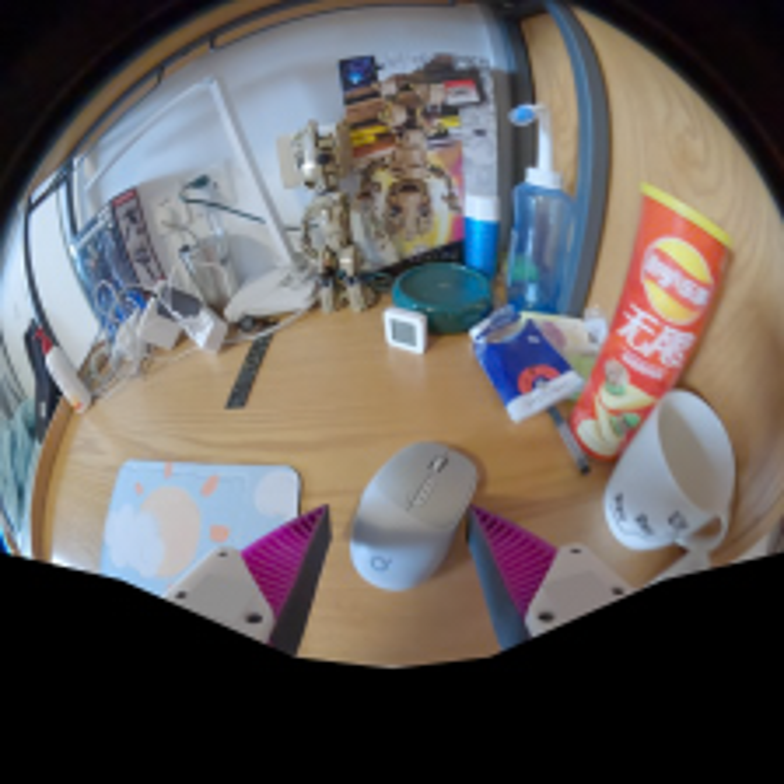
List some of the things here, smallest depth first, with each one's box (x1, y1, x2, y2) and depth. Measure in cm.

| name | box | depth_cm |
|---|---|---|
| gray computer mouse | [350, 441, 476, 592] | 16.3 |
| light blue mouse pad | [102, 462, 301, 595] | 20.7 |
| blue pump bottle | [508, 105, 574, 312] | 24.7 |
| gold robot figure | [276, 119, 371, 312] | 25.8 |
| blue tissue pack | [469, 304, 584, 424] | 27.0 |
| small white digital thermometer | [382, 308, 427, 354] | 30.4 |
| black ruler | [228, 332, 273, 410] | 30.6 |
| teal round container | [392, 262, 494, 332] | 33.0 |
| white power adapter | [158, 287, 228, 354] | 34.4 |
| white power adapter | [136, 298, 182, 350] | 35.3 |

